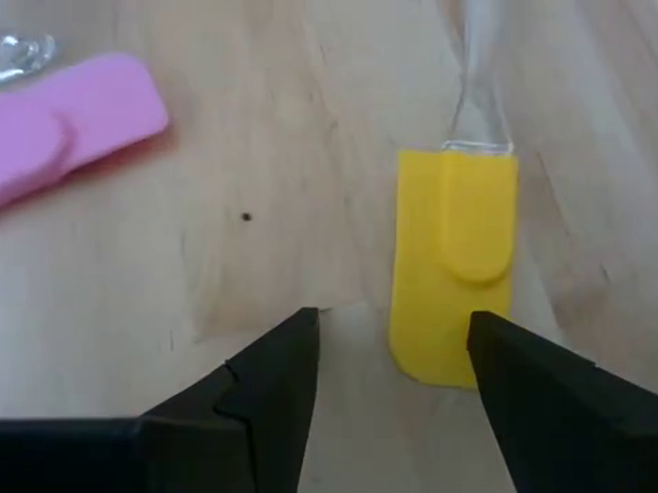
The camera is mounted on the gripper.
Depth check: is the point at <655, 354> in front of the point at <243, 37> from the camera's point of view? Yes or no? yes
Checking: how far is the point at <89, 130> from my camera right now? Roughly is fine. Looks like 12cm.
Depth check: which is nearer the camera, the point at <239, 404> or the point at <88, 65>? The point at <239, 404> is in front.
Quick check: how far is the point at <89, 130> from the point at <380, 285>? Roughly is fine. About 9cm.
Judging from the image, how far is the point at <243, 37> from the point at <239, 404>? Roughly is fine. Best guess: 11cm.
